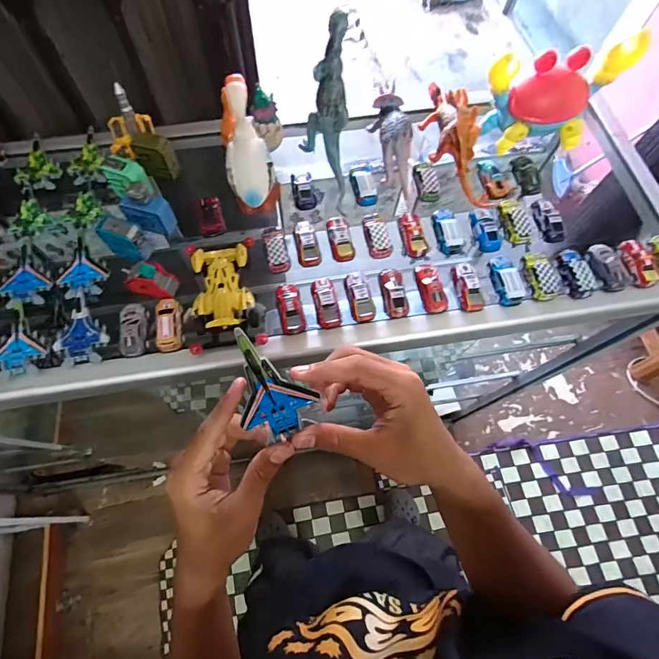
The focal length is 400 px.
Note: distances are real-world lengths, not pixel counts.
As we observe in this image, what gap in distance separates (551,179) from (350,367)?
2259 millimetres

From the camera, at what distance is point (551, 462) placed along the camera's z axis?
1.538m

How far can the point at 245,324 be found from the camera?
477 mm

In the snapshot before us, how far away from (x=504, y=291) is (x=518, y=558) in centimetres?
28.5

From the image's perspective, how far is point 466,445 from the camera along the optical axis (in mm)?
1527

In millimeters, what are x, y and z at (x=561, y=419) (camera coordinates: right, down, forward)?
(884, 342, 1592)

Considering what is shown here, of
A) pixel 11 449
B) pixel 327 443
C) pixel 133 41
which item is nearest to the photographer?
pixel 327 443

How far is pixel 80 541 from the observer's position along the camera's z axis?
4.381 ft

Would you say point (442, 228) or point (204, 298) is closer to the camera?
point (204, 298)

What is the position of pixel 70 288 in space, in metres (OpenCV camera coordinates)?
(-0.312, -0.050, 0.474)

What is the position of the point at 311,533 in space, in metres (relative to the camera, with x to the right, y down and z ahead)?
(-0.064, 0.693, 1.393)

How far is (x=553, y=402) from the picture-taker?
1.617 metres

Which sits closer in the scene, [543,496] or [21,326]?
[21,326]

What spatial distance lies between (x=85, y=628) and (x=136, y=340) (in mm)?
1375

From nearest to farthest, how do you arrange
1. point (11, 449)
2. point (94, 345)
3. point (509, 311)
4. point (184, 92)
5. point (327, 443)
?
point (327, 443) < point (94, 345) < point (509, 311) < point (184, 92) < point (11, 449)

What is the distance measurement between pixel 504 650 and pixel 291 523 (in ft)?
4.008

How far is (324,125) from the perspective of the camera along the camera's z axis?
518 millimetres

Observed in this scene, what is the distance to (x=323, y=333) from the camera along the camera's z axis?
483 mm

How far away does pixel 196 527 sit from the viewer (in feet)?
0.927

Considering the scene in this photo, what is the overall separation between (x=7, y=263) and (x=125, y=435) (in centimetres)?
117.2

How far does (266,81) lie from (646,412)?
2647 mm

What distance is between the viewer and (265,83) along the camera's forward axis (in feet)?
8.197
